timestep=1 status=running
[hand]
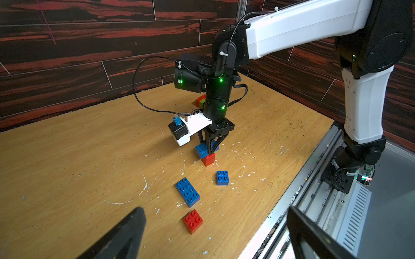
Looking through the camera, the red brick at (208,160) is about 43 cm away.
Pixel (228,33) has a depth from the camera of 25 cm.
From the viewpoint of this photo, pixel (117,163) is 41 cm away.
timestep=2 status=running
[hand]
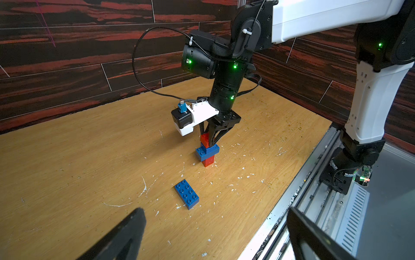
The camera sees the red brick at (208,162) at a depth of 44 cm.
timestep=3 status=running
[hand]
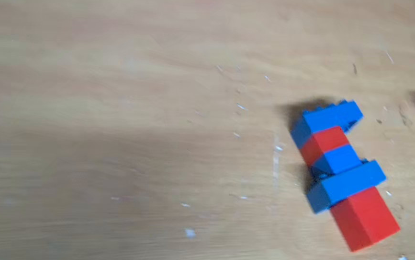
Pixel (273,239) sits 27 cm from the camera.
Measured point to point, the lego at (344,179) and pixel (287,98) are 10 cm apart.
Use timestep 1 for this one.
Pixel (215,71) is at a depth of 28 cm.
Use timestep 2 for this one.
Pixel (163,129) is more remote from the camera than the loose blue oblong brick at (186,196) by 18 cm.
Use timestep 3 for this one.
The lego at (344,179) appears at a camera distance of 27 cm.
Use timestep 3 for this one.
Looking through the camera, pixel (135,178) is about 27 cm away.
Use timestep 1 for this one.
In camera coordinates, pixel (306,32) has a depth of 25 cm.
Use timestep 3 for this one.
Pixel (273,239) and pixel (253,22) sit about 24 cm from each other.
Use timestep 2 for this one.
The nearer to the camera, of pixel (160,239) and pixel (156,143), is pixel (160,239).
